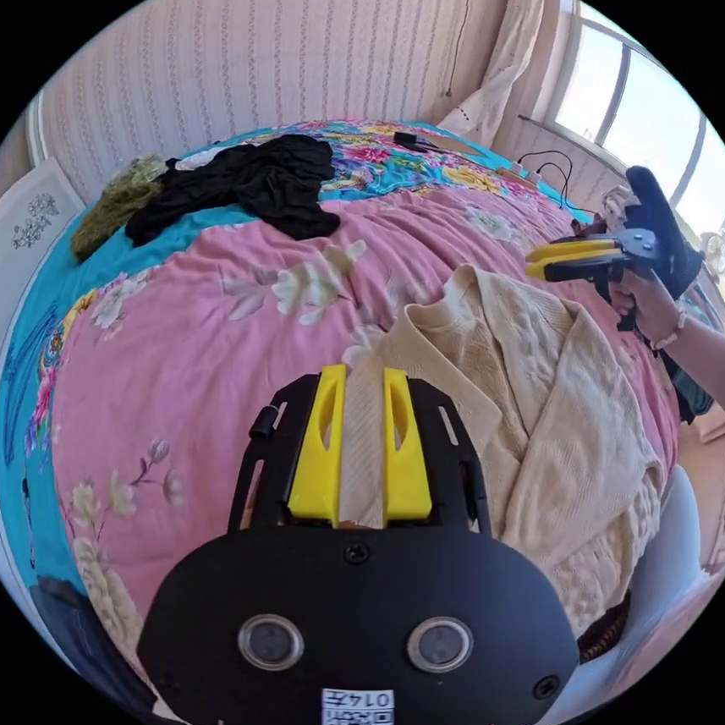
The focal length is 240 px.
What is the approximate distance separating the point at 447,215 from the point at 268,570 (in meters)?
0.575

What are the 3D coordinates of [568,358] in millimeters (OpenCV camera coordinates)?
(328, -8, 294)

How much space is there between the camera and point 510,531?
18.2 cm

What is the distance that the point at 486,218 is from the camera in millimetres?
456

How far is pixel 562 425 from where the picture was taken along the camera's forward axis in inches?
9.55

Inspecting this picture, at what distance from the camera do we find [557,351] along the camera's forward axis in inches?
11.90

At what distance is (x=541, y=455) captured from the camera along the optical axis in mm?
224

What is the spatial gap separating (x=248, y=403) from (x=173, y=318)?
0.181 meters

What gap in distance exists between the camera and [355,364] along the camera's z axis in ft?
0.917

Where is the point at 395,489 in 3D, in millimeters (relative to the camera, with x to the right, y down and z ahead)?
(10, 38, 65)

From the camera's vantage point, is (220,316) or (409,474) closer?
(409,474)

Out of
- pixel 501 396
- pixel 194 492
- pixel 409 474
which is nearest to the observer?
pixel 409 474

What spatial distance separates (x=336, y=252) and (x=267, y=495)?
358 millimetres

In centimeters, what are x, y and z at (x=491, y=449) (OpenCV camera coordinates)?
(13.9, 9.4, 22.6)

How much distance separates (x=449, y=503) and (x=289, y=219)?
48.9 centimetres

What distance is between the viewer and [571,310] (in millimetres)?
328

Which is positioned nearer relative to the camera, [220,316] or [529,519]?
[529,519]

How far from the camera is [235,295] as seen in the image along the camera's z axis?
29.4 centimetres

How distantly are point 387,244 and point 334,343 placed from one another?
0.203m

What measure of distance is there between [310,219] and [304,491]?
448 millimetres

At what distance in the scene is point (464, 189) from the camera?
0.567m

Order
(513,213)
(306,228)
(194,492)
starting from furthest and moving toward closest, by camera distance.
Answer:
1. (513,213)
2. (306,228)
3. (194,492)

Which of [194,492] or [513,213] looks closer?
[194,492]
